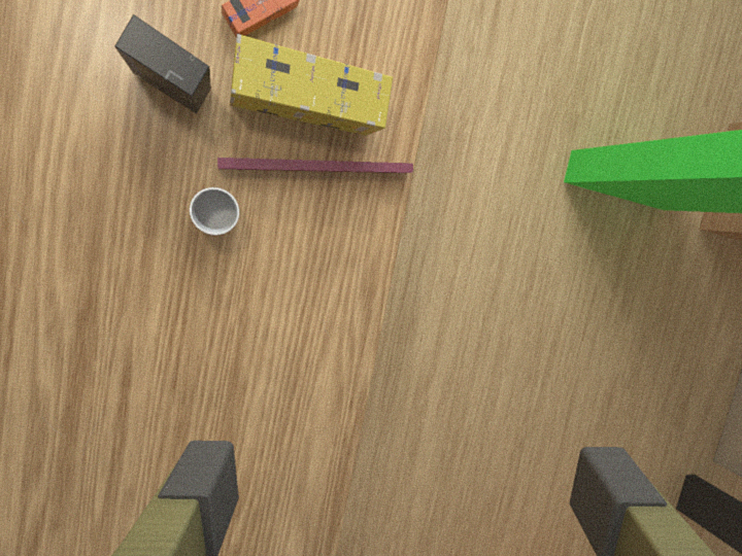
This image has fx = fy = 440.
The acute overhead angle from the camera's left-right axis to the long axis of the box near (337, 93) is 9°.
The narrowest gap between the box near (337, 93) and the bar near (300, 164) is 27 mm.
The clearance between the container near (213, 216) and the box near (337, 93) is 77 mm.
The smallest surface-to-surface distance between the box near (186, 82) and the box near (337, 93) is 17 mm.
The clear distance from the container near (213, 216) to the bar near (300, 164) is 18 mm.
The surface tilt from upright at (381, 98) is 90°.
